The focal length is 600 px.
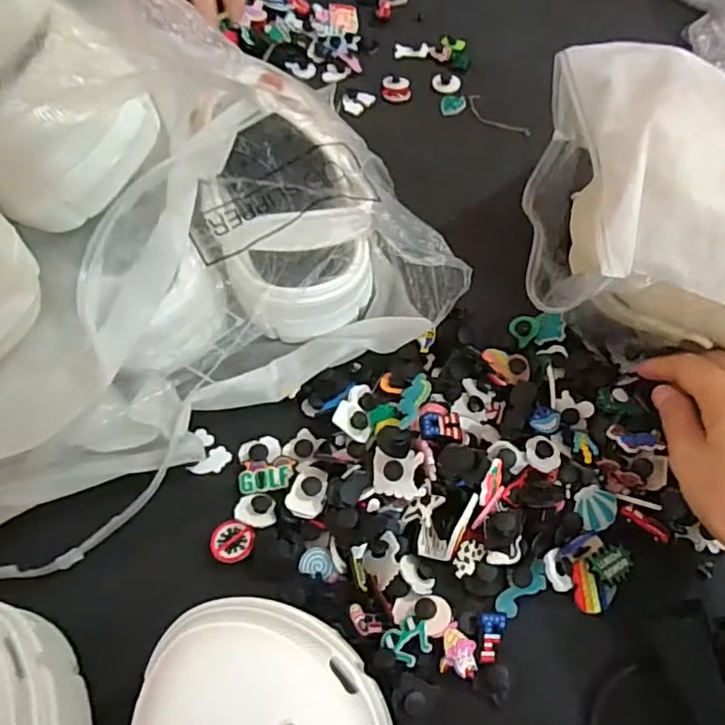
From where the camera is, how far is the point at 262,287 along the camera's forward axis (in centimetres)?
36.8

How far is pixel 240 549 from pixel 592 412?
0.229 m

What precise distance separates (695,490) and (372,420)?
18.4 cm

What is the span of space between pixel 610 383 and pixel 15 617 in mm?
354

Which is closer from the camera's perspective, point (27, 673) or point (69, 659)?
point (27, 673)

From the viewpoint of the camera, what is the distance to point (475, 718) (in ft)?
0.975

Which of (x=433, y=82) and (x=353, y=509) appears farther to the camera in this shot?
(x=433, y=82)

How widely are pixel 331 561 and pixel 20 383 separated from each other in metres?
0.185

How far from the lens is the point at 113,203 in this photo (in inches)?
13.49

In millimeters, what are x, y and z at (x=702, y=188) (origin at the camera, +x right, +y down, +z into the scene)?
(163, -82, 278)

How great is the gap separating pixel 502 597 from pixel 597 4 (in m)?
0.641

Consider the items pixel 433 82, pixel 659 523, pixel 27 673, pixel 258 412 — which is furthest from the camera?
pixel 433 82

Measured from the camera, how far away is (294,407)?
1.309 feet

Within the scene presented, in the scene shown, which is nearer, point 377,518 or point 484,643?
point 484,643

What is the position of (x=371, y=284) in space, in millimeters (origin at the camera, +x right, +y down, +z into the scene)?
(9, -52, 423)

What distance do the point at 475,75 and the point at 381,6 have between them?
0.448 feet

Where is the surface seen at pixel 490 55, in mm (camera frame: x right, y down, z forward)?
(129, -298, 604)

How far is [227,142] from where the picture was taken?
1.228ft

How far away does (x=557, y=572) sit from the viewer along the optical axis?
12.71 inches

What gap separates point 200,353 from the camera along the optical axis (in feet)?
1.291

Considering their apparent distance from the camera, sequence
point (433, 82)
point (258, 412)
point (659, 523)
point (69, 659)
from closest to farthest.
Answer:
point (69, 659)
point (659, 523)
point (258, 412)
point (433, 82)

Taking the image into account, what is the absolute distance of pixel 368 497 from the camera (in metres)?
0.348

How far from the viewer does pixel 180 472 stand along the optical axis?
37.5cm
